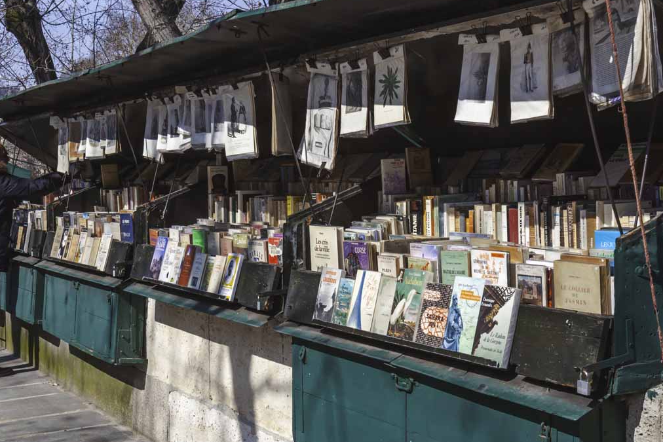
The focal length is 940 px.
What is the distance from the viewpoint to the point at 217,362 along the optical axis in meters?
5.58

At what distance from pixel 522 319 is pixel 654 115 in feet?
2.73

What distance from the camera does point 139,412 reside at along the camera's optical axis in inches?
260

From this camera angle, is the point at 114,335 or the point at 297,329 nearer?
the point at 297,329

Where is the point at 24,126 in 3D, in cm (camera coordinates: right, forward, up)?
(-297, 913, 92)

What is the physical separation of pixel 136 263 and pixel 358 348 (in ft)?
8.61

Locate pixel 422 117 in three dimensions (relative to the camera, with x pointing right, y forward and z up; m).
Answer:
(0.51, 5.27, 0.58)

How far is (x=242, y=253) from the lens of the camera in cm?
524

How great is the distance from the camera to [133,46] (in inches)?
677

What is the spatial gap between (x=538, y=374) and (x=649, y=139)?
89 centimetres

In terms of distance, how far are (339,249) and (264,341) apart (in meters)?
0.86

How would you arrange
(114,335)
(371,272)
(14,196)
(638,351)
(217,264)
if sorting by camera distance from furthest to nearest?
(14,196) > (114,335) > (217,264) > (371,272) > (638,351)

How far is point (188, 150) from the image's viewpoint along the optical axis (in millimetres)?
7772

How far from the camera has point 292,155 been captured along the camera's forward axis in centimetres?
617

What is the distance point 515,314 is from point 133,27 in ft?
52.9

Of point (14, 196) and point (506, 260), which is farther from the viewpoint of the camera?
point (14, 196)

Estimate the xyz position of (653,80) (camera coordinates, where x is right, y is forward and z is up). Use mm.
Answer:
(1053, 3078, 461)

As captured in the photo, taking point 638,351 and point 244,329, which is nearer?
point 638,351

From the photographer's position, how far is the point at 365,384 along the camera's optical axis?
4.01 meters

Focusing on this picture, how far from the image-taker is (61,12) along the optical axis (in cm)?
1216

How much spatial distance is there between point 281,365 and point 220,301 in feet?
1.91

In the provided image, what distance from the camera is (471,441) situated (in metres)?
3.45

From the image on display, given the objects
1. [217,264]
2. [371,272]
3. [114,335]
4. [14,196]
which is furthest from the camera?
[14,196]
